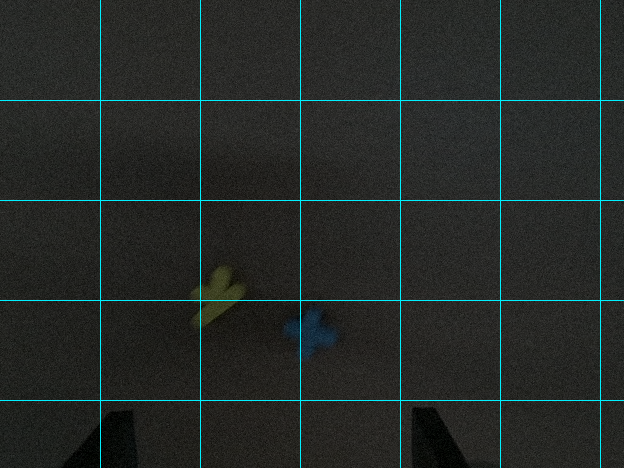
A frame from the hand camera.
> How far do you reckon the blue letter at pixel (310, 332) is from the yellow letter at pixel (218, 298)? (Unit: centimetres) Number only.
5.6
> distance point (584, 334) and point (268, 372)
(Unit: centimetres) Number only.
18.2
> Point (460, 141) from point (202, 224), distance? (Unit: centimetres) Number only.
14.6
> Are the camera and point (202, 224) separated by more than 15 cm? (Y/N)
Y
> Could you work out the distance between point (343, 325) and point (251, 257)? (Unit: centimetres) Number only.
6.6
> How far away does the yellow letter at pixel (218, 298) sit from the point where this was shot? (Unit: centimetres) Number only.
26.3
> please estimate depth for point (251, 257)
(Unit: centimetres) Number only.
26.6
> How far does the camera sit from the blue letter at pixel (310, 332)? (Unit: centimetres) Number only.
26.6
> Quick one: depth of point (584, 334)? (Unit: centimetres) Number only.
26.4
